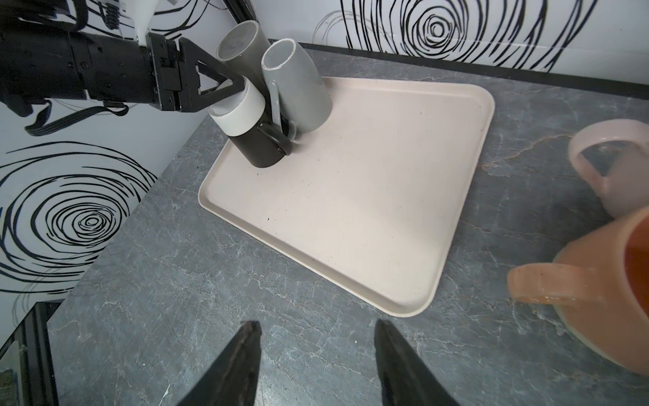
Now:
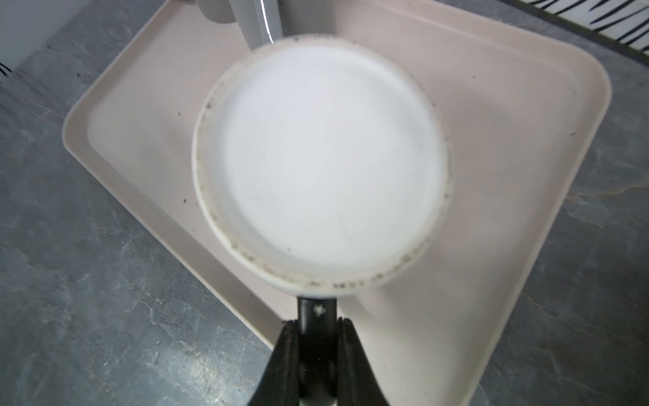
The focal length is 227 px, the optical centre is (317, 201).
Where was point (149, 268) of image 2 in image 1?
[254, 260]
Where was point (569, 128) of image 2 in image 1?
[479, 127]
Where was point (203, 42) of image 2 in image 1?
hidden
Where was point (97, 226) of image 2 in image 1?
[221, 244]
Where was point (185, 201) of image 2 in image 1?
[268, 219]
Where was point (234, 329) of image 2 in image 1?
[306, 281]
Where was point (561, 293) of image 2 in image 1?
[491, 218]
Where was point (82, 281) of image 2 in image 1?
[218, 275]
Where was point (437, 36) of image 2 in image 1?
[396, 96]
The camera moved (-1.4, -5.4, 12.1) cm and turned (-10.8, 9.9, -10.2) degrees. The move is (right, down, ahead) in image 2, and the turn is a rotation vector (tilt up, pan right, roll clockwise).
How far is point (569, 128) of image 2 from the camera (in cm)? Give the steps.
In image 1: (479, 127)
Lens distortion: small
Without the rotation = (479, 127) rotated by (10.8, -9.9, 10.2) degrees = (447, 114)
Disparity in x = 447 - 569 = -122 px
Pixels from centre = 447 - 317 = 130 px
Depth = (focal length * move right - pixels from centre * move ahead) / disparity = (227 * (-1.4) - 130 * 12.1) / (-122) = (-317.8 - 1573) / (-122) = -1890.8 / (-122) = 15.5 cm
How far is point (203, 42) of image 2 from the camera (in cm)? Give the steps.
In image 1: hidden, so can't triangulate
Depth by eye ≈ 23.2 cm
